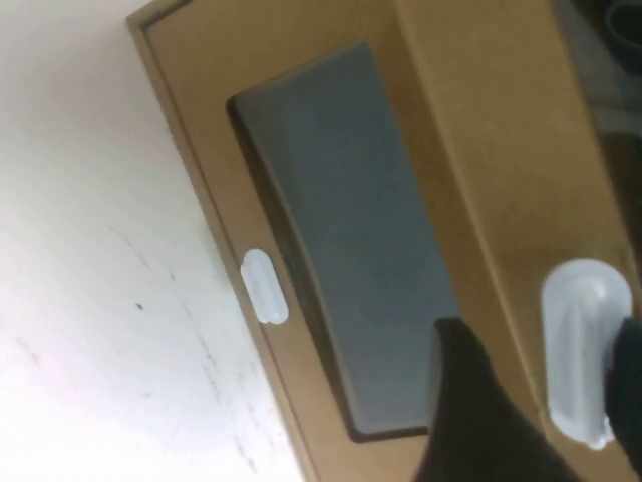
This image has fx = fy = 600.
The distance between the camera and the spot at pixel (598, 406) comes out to 0.12 metres.
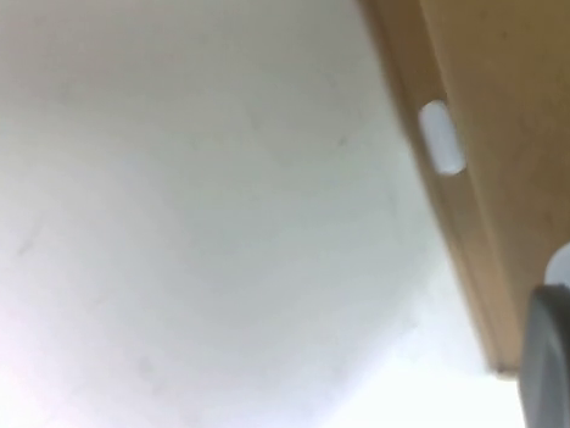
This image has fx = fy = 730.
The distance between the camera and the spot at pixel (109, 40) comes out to 0.24 metres.
